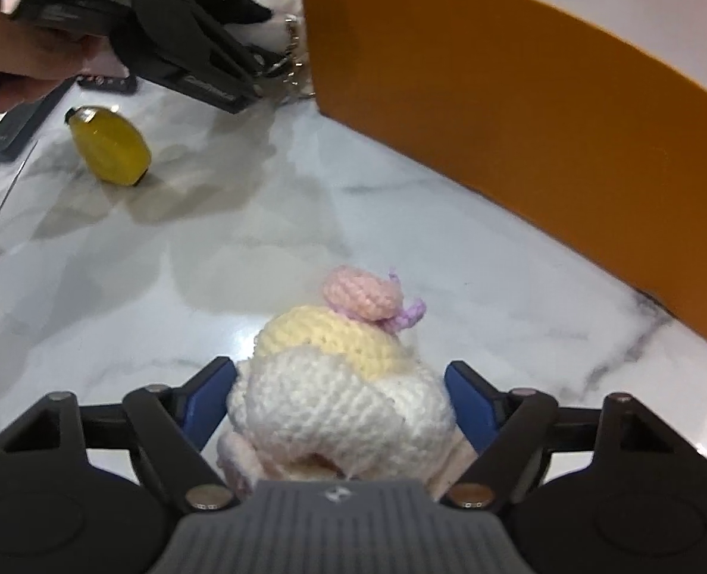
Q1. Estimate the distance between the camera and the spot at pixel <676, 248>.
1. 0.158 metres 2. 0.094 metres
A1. 1

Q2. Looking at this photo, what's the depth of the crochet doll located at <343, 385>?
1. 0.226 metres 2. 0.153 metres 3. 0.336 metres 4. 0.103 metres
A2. 4

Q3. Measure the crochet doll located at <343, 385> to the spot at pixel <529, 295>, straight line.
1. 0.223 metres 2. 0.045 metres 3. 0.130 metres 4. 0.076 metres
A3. 3

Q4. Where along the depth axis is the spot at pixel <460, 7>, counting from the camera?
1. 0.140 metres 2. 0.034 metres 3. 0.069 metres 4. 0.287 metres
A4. 1

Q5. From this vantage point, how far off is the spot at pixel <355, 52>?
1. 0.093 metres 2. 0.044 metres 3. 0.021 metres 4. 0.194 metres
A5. 4

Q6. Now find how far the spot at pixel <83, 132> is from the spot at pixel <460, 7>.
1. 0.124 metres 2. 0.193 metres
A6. 2

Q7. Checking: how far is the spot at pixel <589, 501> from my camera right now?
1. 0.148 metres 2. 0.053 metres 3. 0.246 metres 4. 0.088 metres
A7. 2

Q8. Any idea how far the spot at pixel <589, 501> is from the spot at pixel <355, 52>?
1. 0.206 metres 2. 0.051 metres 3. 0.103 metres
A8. 1

